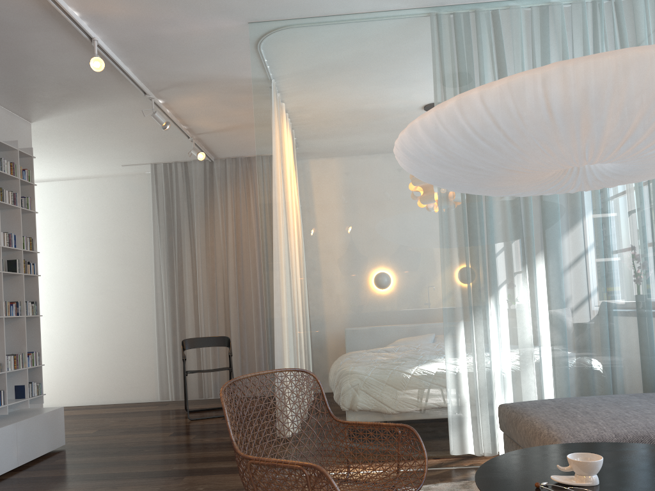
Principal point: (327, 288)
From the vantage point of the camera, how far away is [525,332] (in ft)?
11.0

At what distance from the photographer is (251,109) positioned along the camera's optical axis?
4990 mm

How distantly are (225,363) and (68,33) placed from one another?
3.85m

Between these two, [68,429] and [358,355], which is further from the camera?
[68,429]

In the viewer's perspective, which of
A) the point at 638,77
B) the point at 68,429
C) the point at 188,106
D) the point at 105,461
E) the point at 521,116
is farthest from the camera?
the point at 68,429

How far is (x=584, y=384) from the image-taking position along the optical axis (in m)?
3.33

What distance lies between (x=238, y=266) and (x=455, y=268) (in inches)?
139

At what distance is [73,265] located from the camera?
689 centimetres

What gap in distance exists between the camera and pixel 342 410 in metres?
3.40

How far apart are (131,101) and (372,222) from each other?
252cm

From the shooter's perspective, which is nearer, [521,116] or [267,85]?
[521,116]

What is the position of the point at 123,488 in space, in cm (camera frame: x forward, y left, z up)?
(335, 121, -119)

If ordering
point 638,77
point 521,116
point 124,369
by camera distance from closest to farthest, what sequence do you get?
point 638,77, point 521,116, point 124,369

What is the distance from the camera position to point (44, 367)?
6.87 metres

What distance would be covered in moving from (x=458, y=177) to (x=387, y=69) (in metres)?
1.53

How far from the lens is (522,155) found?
1.92 m

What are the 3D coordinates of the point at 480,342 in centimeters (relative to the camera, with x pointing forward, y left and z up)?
(337, -91, -33)

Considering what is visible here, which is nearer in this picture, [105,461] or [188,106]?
[105,461]

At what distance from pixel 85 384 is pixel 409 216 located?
5098 mm

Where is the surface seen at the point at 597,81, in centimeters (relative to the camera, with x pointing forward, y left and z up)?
(157, -75, 57)

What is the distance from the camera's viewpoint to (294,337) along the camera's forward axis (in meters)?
3.42

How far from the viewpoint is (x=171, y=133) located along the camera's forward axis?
5.51m

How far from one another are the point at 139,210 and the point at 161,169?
2.17 feet
